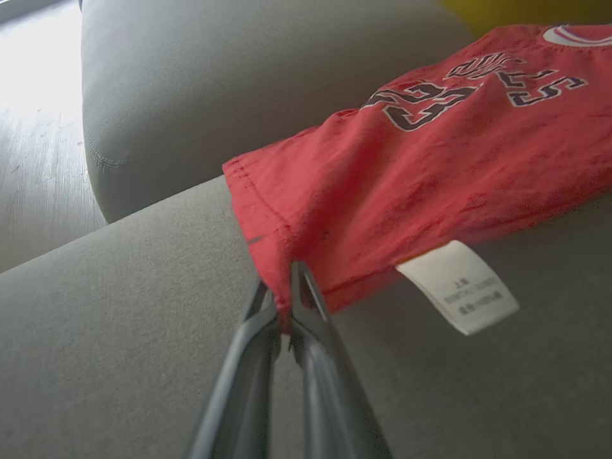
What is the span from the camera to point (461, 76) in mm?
245

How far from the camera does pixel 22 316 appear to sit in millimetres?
181

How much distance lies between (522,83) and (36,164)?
1.28m

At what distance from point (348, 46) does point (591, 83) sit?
27.0cm

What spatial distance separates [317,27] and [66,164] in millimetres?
936

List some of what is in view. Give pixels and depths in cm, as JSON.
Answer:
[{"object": "jersey", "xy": [449, 160], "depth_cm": 17.5}]

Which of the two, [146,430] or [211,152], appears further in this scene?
[211,152]

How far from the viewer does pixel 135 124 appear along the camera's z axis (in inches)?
14.04

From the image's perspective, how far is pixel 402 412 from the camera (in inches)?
5.00

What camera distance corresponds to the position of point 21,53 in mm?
1644

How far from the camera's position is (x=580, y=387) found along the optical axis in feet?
0.41

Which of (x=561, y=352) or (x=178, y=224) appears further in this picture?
(x=178, y=224)

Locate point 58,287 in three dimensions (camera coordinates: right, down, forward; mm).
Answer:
(-164, 39, 192)

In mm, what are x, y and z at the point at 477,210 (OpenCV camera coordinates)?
(80, -9, 152)

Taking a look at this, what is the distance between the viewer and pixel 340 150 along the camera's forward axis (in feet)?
0.64

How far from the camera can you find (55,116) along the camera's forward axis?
1.12 metres

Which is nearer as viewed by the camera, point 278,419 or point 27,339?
point 278,419

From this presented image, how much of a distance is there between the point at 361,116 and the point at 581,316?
0.16m
